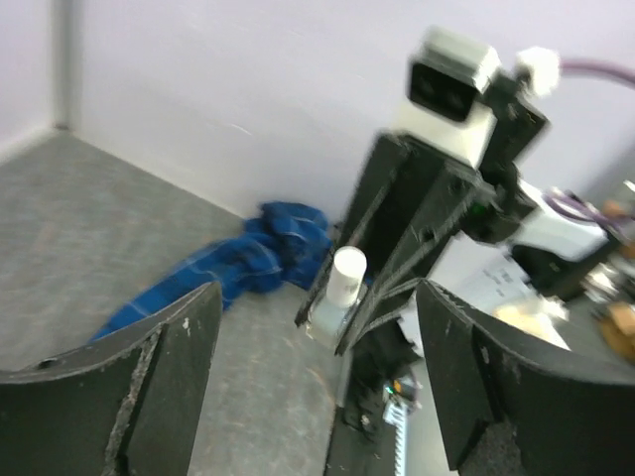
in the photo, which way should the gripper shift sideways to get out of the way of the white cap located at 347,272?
left

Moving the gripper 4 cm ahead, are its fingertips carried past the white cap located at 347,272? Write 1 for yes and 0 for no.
1

